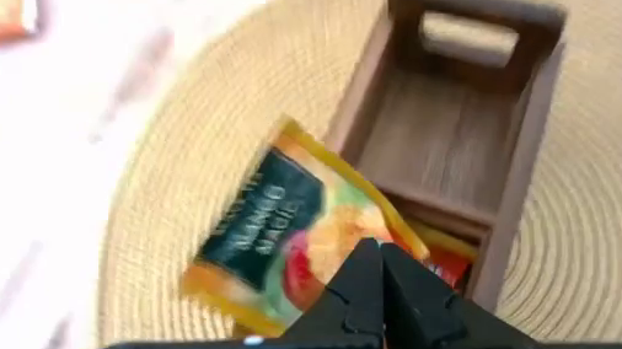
Q: The dark label at pixel 277,205: how wide?
A: 21 mm
Q: how long is the dark label at pixel 277,205
A: 41 mm
